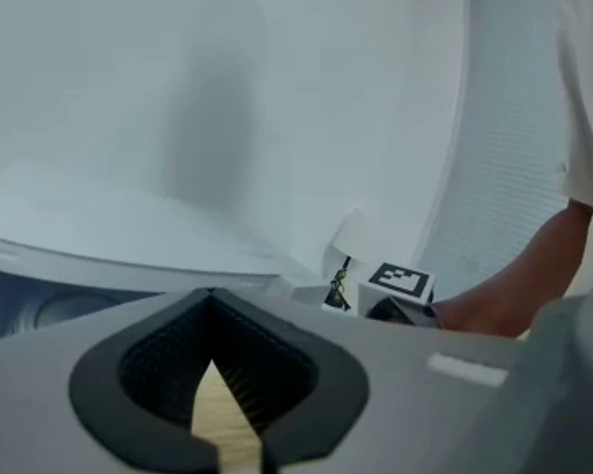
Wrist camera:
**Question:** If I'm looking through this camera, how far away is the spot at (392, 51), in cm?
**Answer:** Measured from the camera, the spot at (392, 51) is 88.7cm away.

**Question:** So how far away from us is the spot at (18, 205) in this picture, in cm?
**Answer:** The spot at (18, 205) sits 14.0cm from the camera.

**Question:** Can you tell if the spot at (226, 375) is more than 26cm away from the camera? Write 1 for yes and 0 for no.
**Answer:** 0

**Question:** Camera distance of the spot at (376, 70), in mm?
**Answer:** The spot at (376, 70) has a depth from the camera of 861mm.

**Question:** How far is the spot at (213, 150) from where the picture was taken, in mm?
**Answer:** The camera sees the spot at (213, 150) at a depth of 595mm.

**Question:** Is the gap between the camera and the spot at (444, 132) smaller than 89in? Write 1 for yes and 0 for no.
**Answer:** 1

